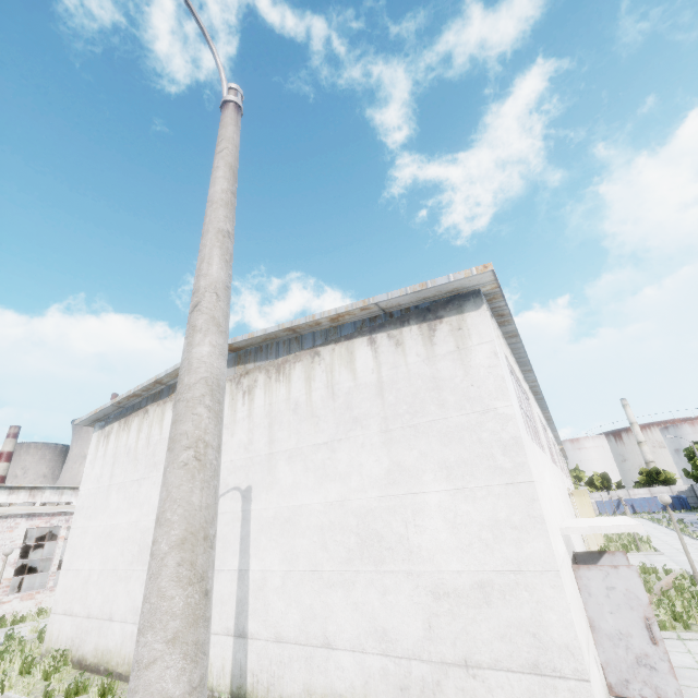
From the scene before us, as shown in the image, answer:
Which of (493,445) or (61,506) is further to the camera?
(61,506)

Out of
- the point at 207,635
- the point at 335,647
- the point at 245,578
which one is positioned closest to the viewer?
the point at 207,635

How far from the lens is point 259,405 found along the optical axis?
33.5 feet

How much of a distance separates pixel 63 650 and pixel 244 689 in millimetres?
7693

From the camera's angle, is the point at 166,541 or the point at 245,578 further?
the point at 245,578

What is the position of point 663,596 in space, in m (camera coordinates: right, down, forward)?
(11.61, 9.12, 12.88)

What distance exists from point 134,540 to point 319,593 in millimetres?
7332

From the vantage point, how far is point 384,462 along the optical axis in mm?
7609

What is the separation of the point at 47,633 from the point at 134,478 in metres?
5.96

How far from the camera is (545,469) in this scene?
944 centimetres

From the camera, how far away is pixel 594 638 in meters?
7.17

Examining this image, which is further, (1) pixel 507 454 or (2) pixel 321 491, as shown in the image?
(2) pixel 321 491

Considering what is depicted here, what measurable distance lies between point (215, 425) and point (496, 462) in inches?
217

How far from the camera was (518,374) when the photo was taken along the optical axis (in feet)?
36.3

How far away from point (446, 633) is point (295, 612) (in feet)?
11.0

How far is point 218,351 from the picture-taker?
3.01 meters

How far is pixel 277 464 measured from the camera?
9.15 metres

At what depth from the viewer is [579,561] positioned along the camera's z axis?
9414mm

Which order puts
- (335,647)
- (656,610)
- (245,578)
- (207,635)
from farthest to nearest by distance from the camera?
(656,610), (245,578), (335,647), (207,635)

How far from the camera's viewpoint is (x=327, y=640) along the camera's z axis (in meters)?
7.01

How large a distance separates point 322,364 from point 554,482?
845cm

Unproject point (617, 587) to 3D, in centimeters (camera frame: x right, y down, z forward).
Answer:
(558, 494, 724)

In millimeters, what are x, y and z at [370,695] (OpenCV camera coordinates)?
(384, 6259, 6309)
